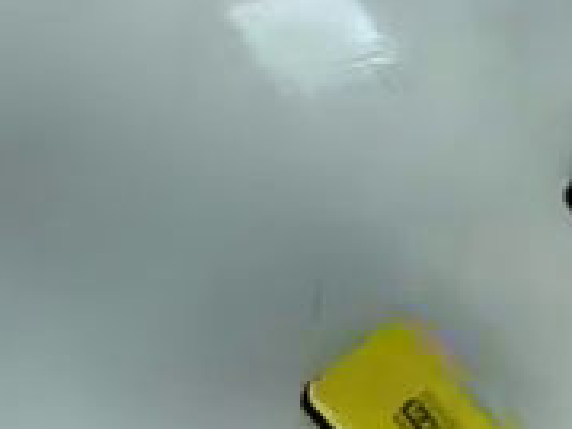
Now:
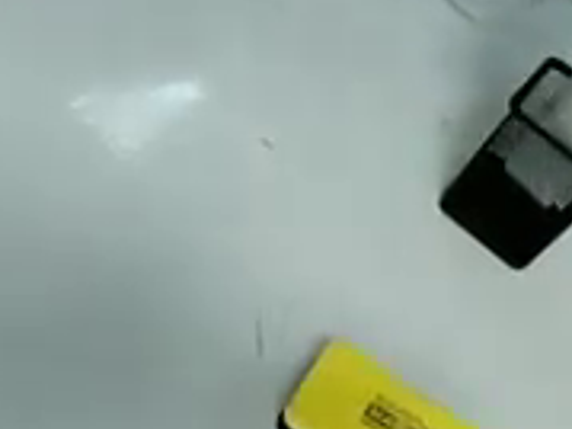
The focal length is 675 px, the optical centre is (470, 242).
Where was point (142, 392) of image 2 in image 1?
[173, 323]
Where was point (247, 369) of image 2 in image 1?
[293, 332]
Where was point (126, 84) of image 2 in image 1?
[251, 3]
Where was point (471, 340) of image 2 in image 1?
[559, 357]
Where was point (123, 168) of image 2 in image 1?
[223, 86]
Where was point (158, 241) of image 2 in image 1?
[239, 170]
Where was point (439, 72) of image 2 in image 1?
out of view
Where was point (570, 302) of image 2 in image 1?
out of view
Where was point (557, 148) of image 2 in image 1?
out of view
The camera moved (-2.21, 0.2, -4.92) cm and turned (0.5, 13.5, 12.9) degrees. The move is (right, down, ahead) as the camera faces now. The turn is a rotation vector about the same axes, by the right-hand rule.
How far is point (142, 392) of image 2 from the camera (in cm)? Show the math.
Match in image 1: (173, 323)
Lens distortion: too large to triangulate
Estimated depth ≈ 28.1 cm
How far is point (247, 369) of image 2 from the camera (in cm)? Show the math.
Match in image 1: (293, 332)
Lens distortion: too large to triangulate
Estimated depth ≈ 31.3 cm
